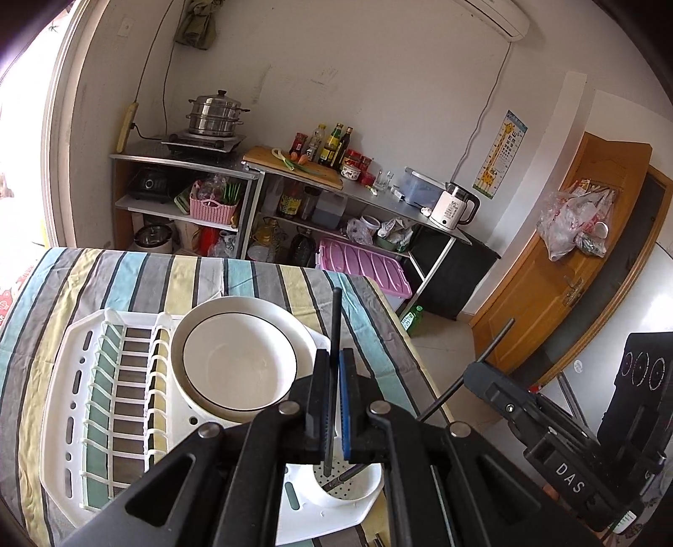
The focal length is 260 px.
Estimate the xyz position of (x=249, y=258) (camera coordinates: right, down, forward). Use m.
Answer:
(-0.449, -0.169, 1.343)

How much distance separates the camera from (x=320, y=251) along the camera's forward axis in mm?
1406

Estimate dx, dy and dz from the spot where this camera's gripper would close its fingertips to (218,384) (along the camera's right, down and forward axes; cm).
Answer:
(-10.5, 5.4, 8.2)

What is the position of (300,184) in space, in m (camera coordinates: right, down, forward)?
(-0.169, -0.546, 1.270)

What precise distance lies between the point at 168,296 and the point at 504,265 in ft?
6.923

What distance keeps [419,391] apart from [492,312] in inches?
70.62

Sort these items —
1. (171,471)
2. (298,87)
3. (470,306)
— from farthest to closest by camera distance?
(470,306) → (298,87) → (171,471)

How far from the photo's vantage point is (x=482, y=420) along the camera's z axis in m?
1.241

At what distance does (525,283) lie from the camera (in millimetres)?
1463

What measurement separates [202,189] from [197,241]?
417 millimetres

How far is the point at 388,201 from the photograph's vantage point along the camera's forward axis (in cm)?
120.5

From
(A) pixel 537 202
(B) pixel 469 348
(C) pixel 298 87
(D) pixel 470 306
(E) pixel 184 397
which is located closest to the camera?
(E) pixel 184 397

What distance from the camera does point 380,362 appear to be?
404 millimetres

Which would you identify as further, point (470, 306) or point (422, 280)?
point (470, 306)

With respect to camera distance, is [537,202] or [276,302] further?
[537,202]

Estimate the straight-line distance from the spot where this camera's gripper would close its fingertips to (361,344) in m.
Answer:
0.299

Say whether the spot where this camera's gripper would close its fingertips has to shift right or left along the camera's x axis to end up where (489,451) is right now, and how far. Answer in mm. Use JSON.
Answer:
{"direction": "right", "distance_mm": 45}

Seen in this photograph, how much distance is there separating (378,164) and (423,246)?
1.904 feet

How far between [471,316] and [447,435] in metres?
2.285

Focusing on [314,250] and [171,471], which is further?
[314,250]

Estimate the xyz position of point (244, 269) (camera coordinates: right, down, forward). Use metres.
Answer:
(-0.160, -0.037, 0.449)

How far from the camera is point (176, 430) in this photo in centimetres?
20.6

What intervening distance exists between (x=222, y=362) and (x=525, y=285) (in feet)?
6.307

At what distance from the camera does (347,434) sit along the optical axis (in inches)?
2.84

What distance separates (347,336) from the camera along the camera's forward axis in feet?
1.383

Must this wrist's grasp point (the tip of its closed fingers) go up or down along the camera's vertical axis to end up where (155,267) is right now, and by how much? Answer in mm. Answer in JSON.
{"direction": "up", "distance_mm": 71}

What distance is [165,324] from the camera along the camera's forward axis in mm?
283
